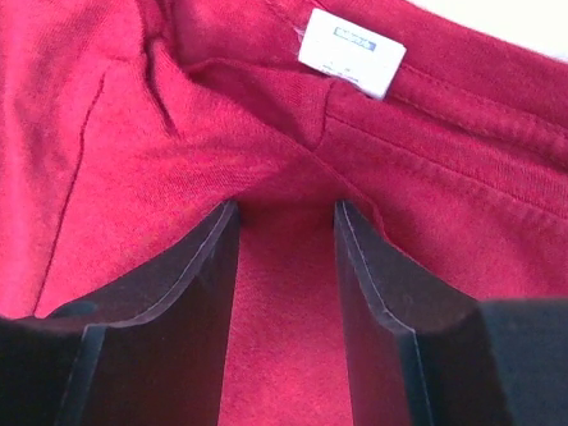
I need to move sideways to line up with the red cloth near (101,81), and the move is six centimetres left.
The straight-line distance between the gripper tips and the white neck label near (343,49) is five centimetres.
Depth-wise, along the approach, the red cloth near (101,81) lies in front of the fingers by three centimetres.
